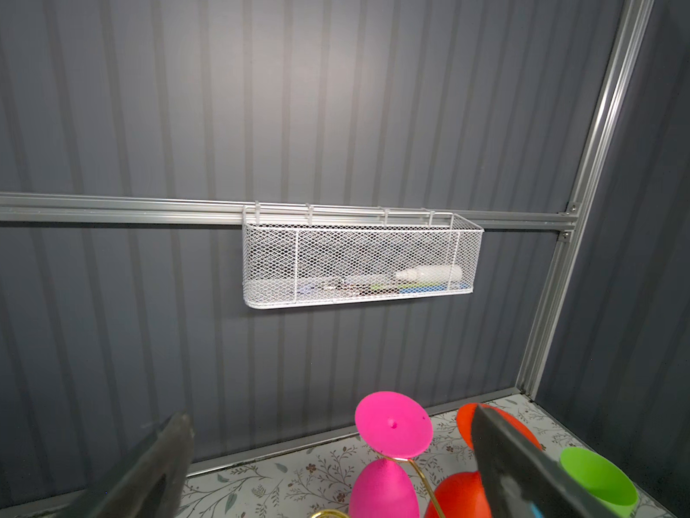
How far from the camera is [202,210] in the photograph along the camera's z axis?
0.43m

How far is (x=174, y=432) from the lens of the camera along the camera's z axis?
82 mm

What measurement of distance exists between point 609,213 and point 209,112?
846 mm

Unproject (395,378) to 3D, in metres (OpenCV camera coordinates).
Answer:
(0.118, 0.267, 0.700)

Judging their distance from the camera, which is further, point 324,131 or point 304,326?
point 304,326

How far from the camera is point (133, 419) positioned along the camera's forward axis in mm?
500

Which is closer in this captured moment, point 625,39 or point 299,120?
point 299,120

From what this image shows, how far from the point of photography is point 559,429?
715 millimetres

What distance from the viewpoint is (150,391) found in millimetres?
497

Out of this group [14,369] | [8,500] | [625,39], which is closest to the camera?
[14,369]

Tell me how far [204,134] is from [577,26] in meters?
0.74

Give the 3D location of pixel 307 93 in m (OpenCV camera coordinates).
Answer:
(-0.059, -0.241, 0.451)

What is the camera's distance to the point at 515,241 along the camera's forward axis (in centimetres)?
71.0

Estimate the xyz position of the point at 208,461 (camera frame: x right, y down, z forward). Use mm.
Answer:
(-266, 367, 550)

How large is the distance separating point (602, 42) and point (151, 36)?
0.85m

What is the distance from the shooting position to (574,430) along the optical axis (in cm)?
76.5

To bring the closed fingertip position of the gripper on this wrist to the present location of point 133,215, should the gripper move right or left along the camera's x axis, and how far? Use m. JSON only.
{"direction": "left", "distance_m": 0.296}

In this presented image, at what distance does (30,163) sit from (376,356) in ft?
2.14

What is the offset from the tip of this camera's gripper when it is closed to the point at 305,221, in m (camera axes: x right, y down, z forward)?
(-0.063, -0.110, 0.394)

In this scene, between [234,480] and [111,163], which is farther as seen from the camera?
[234,480]

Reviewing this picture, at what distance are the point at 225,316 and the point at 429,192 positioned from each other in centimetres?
44.7

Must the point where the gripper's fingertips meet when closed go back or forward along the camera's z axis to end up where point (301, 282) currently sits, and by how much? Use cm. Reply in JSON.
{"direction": "forward", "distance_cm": 30.7}

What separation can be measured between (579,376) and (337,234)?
755mm

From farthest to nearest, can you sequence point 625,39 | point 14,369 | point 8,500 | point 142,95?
point 625,39 > point 8,500 > point 14,369 > point 142,95

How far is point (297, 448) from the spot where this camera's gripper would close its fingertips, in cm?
60.4

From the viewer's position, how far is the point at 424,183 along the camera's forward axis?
1.884 feet

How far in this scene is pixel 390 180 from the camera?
546 mm
